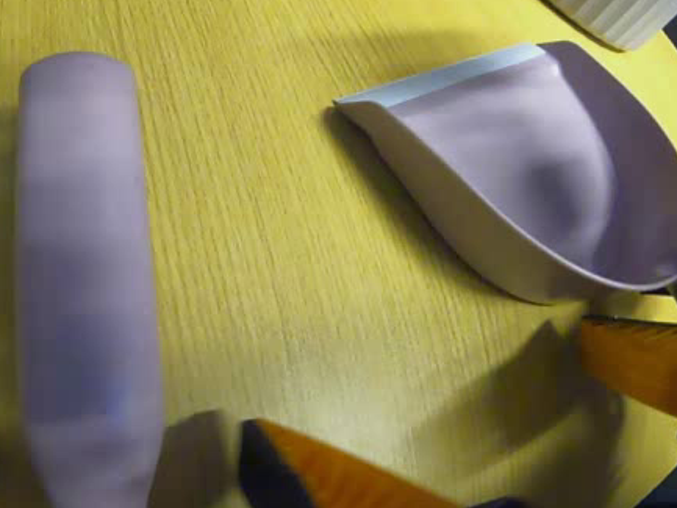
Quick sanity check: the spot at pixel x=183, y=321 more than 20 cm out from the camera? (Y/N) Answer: N.
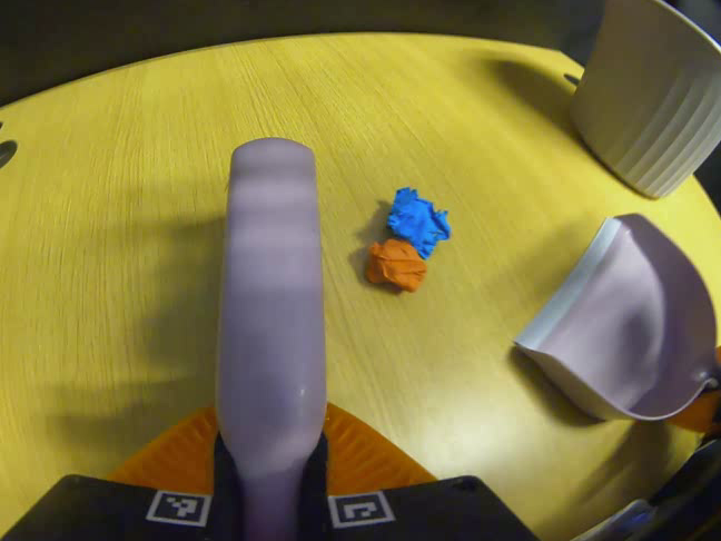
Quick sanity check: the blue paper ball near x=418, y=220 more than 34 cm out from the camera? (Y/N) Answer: N.
